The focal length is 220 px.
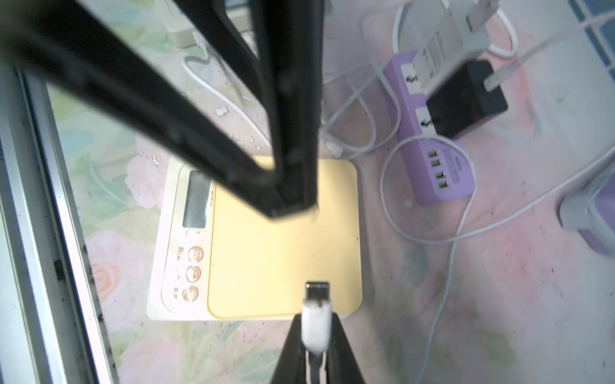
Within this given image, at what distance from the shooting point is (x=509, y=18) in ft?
1.072

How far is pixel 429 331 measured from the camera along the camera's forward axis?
0.727 feet

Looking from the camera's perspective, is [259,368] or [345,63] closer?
[259,368]

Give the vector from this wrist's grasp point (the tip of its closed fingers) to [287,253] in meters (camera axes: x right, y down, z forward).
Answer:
(-0.020, -0.007, 0.089)

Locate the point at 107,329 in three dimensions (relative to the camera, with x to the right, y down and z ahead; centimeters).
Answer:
(-17.3, 10.4, 18.3)

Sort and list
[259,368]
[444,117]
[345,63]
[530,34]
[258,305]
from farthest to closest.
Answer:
[530,34], [345,63], [444,117], [259,368], [258,305]

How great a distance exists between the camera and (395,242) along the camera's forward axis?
0.234 meters

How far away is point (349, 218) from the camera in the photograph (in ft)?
0.648

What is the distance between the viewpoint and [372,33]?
28.1cm

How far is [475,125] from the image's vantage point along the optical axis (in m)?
0.197

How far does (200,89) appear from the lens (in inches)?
9.19

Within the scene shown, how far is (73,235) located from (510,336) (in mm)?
446

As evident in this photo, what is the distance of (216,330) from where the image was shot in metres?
0.194

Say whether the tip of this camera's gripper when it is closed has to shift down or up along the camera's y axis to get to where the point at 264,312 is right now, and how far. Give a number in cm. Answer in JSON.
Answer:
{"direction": "down", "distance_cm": 3.4}

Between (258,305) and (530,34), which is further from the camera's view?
(530,34)

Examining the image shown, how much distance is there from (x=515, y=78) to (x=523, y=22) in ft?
0.330

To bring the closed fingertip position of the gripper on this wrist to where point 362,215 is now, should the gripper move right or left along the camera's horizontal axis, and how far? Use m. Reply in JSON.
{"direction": "right", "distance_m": 0.055}

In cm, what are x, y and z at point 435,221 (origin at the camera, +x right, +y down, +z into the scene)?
(14.2, 2.4, 24.5)

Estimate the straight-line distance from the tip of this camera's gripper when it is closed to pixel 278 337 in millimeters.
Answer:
129

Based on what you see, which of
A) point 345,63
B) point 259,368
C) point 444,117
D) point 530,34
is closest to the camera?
point 259,368

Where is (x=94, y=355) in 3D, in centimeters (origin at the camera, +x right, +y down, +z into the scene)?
(-18.5, 12.4, 18.4)

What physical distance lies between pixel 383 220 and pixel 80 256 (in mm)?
288

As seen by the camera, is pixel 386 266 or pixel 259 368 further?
pixel 386 266

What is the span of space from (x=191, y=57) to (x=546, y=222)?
1.510 ft

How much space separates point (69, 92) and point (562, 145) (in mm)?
472

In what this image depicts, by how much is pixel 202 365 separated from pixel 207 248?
95mm

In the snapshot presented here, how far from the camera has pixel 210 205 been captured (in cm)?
19.1
